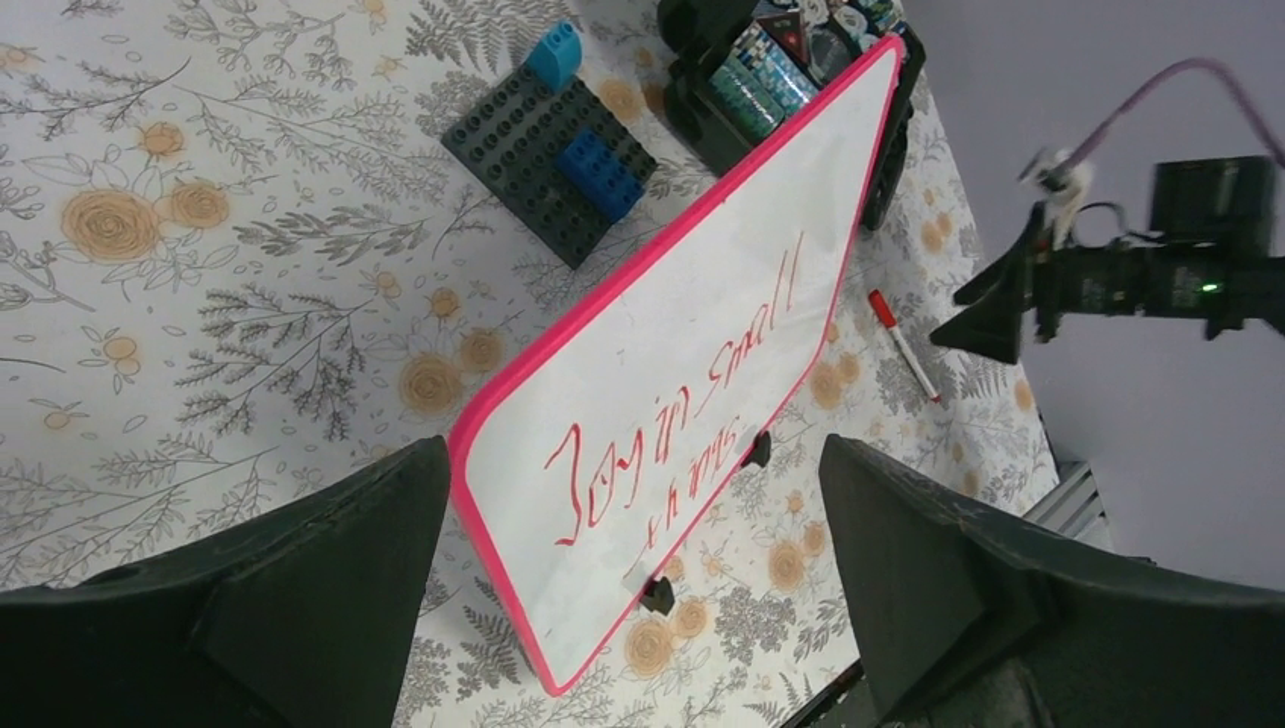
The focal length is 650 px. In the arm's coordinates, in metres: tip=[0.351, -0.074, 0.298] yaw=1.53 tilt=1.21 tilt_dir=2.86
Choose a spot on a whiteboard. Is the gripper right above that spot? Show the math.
Whiteboard: pixel (603, 436)
Spot straight below the gripper: (502, 482)
Gap right in the image ≈ 0.052 m
Gap up in the image ≈ 0.024 m
Image right, in the arm's axes = (cos(yaw), sin(yaw)) = (cos(1.53), sin(1.53)) = (0.041, 0.999)
Image up, in the arm's axes = (-sin(yaw), cos(yaw)) = (-0.999, 0.041)
Move = gap right * image right + gap up * image up = 0.052 * (0.041, 0.999) + 0.024 * (-0.999, 0.041) = (-0.022, 0.053) m
Target = tip + move = (0.351, -0.074) + (-0.022, 0.053) = (0.329, -0.021) m
Distance to move = sqrt((-0.022)^2 + 0.053^2) = 0.057 m
Lined up (within 0.02 m)? 0.057 >= 0.02, so no
